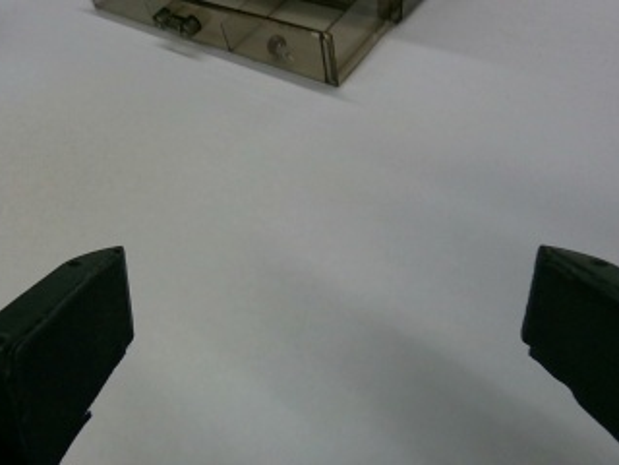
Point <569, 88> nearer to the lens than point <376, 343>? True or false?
false
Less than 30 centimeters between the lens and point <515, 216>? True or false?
true
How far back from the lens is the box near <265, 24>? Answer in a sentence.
The depth at the box near <265, 24> is 21.4 centimeters.
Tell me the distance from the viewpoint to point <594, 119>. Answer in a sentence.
The camera is separated from point <594, 119> by 18.9 centimeters.
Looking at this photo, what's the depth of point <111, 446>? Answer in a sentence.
The range from the camera to point <111, 446> is 13.7 centimeters.
